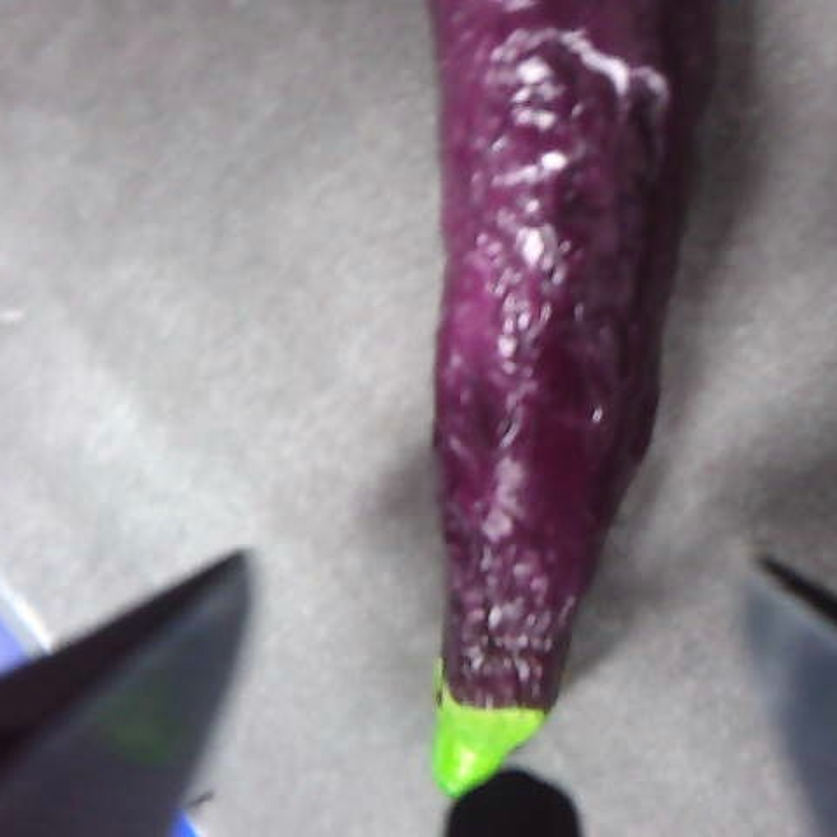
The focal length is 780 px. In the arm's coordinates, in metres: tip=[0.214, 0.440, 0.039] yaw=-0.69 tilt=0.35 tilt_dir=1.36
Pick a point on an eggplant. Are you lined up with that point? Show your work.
Eggplant: at (550, 349)
Going straight down, the gripper lands at: (508, 604)
Error right in the picture ≈ 0.008 m
Error up in the picture ≈ 0.039 m
Picture right, in the arm's axes = (cos(yaw), sin(yaw)) = (cos(-0.69), sin(-0.69)) = (0.771, -0.637)
Picture up, in the arm's axes = (-sin(yaw), cos(yaw)) = (0.637, 0.771)
Move = error right · picture right + error up · picture up = 0.008 · (0.771, -0.637) + 0.039 · (0.637, 0.771) = (0.031, 0.025) m
Goal = tip + move = (0.214, 0.440) + (0.031, 0.025) = (0.245, 0.465) m
Distance to move = √(0.031² + 0.025²) = 0.040 m
Lined up (within 0.02 m)? 0.040 ≥ 0.02, so no
